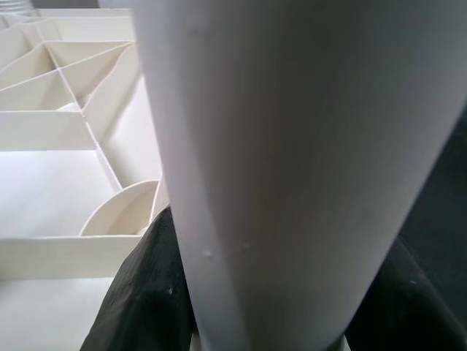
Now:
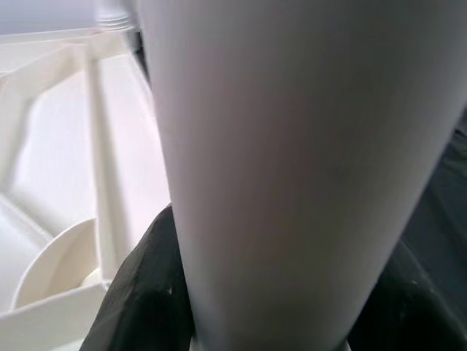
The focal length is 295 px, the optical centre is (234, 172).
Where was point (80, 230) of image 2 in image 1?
[146, 188]
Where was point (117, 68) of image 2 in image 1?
hidden
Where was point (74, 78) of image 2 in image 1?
hidden
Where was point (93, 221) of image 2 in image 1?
[157, 183]
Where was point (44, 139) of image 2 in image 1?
[145, 103]
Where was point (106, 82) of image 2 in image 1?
hidden
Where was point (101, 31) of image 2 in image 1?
hidden
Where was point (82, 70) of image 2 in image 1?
hidden
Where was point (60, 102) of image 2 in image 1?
hidden
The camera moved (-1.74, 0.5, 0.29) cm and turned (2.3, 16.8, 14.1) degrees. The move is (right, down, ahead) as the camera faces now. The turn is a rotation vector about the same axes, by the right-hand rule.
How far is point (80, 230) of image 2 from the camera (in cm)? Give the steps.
Match in image 1: (146, 188)
Lens distortion: small
With the camera's turn undone = (146, 188) rotated by (-2.3, -16.8, -14.1) degrees = (49, 239)
Shift in x = 49 - 80 = -31 px
Pixels from centre = 49 - 234 = -185 px
Depth = (focal length * move right - pixels from centre * move ahead) / shift = (295 * (-1.74) - (-185) * 0.29) / (-31) = (-513.3 - (-53.65)) / (-31) = -459.65 / (-31) = 14.8 cm
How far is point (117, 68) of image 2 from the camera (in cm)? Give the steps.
Match in image 1: hidden, so can't triangulate
Depth: about 35.4 cm
